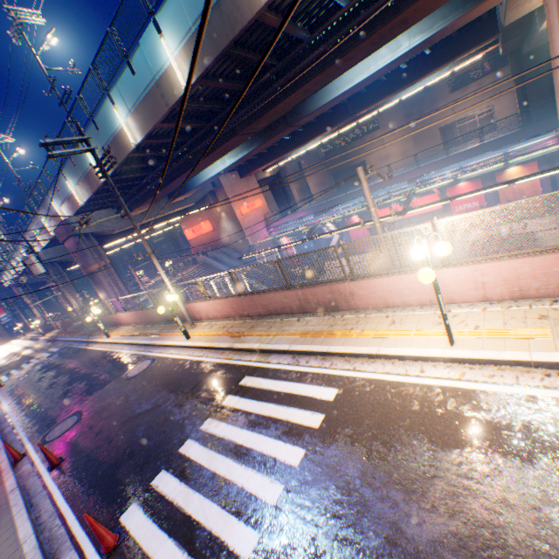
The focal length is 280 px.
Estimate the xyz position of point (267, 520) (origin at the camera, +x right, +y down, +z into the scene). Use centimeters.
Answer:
(-19, 379, 441)

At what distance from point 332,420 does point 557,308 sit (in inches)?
198

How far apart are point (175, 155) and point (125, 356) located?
488 inches

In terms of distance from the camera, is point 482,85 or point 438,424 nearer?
point 438,424

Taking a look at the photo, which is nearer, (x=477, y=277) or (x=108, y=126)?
(x=477, y=277)

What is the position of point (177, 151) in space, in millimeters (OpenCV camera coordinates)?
(-6371, -8012, 17500)

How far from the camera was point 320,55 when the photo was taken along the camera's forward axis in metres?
10.9

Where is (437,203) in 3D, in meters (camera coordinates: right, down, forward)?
(8.16, -3.96, 14.47)

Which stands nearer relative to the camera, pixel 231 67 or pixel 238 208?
pixel 231 67

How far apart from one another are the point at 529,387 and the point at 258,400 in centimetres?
549

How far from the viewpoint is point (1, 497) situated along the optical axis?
7566 millimetres

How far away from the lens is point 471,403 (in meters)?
4.78

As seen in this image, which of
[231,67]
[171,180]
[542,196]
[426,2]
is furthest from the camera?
[171,180]

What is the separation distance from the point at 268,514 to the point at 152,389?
7218 mm

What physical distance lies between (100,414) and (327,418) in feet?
29.2

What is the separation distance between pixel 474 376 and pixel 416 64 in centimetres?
2651

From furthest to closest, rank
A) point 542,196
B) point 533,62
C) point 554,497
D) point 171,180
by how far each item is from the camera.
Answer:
1. point 533,62
2. point 171,180
3. point 542,196
4. point 554,497

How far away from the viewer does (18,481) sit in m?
8.10

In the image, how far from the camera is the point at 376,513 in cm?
389

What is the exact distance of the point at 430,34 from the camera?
13055mm

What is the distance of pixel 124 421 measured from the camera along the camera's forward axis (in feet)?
29.4

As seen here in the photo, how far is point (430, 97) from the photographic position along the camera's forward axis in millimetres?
39281

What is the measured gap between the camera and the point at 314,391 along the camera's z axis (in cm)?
660
